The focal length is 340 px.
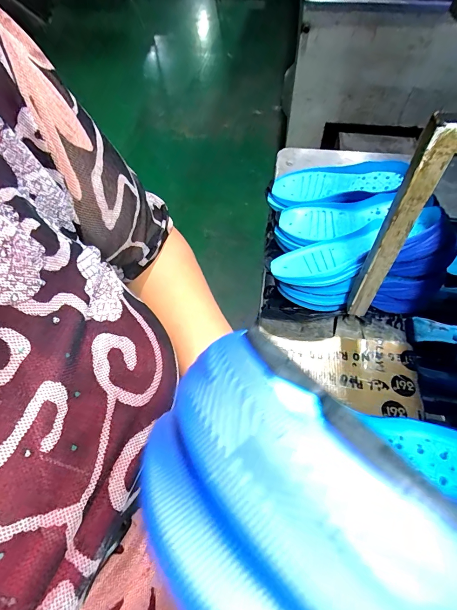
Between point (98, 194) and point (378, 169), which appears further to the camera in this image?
point (378, 169)

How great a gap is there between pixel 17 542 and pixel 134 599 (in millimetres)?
126

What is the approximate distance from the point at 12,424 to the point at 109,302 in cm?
8.3

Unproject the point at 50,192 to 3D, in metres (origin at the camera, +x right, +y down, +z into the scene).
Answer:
(-0.097, -0.061, 0.185)

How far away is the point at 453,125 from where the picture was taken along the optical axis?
0.289 m

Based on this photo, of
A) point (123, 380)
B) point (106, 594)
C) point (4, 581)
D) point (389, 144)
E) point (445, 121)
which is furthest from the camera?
point (389, 144)

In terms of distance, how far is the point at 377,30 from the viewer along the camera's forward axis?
3.765ft

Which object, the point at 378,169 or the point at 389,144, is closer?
the point at 378,169

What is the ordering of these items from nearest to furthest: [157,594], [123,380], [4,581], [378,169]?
[4,581], [123,380], [157,594], [378,169]

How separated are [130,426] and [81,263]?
9.4cm

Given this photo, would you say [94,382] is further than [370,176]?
No

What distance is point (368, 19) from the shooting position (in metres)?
1.197

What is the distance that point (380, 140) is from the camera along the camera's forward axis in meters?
1.462

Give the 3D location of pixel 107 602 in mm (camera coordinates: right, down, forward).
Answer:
(-75, 185, 211)

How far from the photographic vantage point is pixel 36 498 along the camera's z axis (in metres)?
0.150

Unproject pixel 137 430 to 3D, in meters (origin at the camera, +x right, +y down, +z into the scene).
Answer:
(-0.051, 0.070, 0.190)

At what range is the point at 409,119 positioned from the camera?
1618mm

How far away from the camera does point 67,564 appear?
0.164 meters

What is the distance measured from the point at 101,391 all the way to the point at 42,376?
0.034 metres

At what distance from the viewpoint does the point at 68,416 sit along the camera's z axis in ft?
0.541

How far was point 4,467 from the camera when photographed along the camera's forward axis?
5.71 inches

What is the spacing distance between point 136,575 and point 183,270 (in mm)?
250
